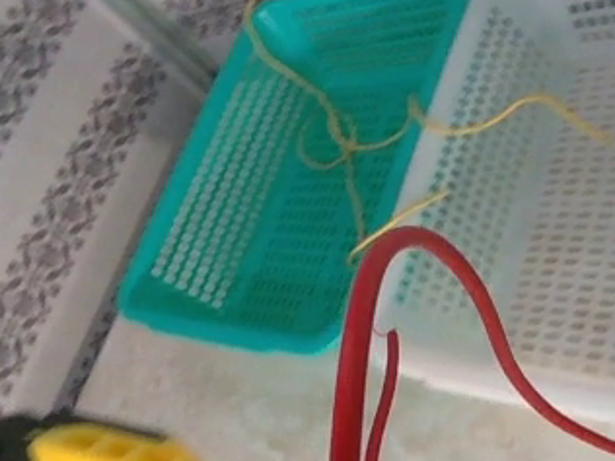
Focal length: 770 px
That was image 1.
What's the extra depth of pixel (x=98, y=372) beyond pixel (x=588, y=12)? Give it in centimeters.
23.0 centimetres

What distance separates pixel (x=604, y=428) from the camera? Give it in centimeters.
47.1 centimetres

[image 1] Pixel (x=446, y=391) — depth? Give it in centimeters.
55.2 centimetres

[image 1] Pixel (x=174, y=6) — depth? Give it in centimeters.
91.9 centimetres

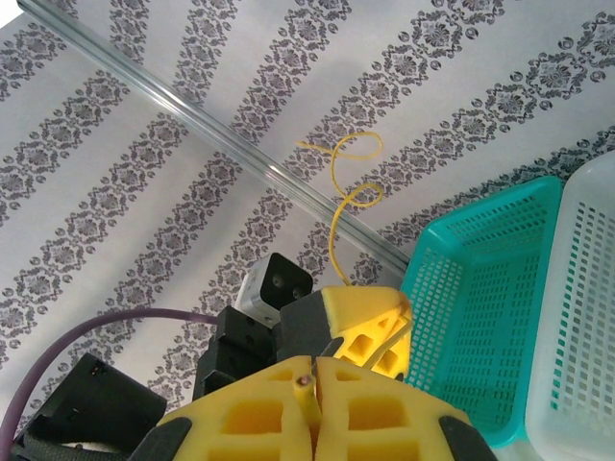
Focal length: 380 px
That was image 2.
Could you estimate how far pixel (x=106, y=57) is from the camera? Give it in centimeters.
73.1 centimetres

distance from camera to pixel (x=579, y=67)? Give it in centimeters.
42.0 centimetres

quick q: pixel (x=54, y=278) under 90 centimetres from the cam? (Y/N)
Y

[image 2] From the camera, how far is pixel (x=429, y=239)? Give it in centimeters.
68.4 centimetres

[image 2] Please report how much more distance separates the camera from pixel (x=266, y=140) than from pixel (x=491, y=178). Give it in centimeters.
17.0 centimetres

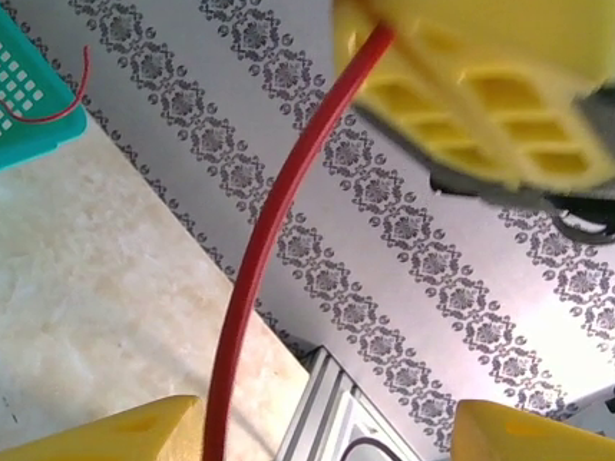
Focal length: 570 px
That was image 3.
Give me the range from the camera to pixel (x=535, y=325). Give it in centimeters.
70.9 centimetres

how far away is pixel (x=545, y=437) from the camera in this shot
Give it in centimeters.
7.5 centimetres

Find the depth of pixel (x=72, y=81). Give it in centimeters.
75.2 centimetres

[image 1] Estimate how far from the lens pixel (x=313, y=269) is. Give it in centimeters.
68.8 centimetres

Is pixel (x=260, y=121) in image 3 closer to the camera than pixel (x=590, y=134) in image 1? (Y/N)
N

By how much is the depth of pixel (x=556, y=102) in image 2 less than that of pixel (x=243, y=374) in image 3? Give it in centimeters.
17.7 centimetres

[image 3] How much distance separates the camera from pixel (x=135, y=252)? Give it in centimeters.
61.7 centimetres

